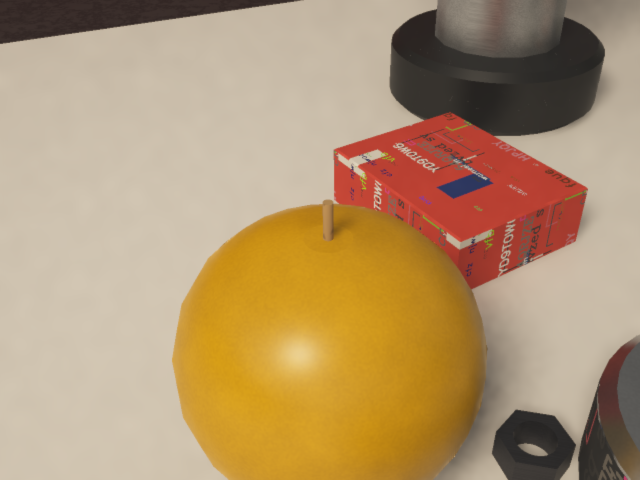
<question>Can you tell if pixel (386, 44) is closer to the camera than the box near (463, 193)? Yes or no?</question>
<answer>no</answer>
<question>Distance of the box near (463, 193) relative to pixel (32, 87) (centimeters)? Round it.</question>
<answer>~29 cm</answer>
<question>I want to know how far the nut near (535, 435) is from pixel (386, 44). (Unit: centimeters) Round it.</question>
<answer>~34 cm</answer>
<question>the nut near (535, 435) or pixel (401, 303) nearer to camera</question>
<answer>pixel (401, 303)</answer>
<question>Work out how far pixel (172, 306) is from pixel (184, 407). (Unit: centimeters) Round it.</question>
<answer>~10 cm</answer>
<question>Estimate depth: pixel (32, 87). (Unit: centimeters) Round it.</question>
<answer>~44 cm</answer>
